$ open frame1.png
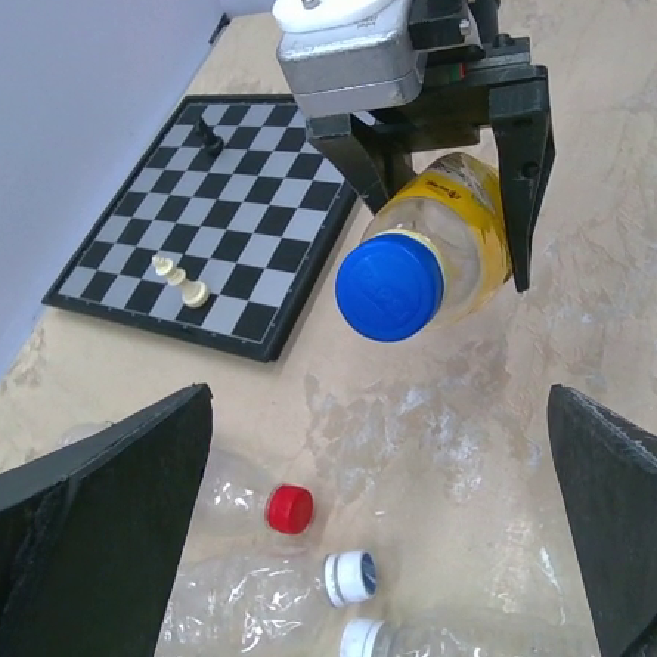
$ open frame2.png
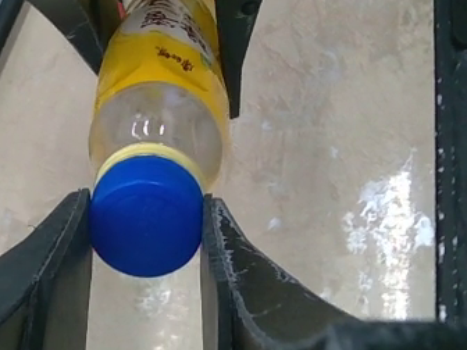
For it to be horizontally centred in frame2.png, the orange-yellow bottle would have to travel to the right.
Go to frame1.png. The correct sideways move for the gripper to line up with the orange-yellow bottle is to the right.
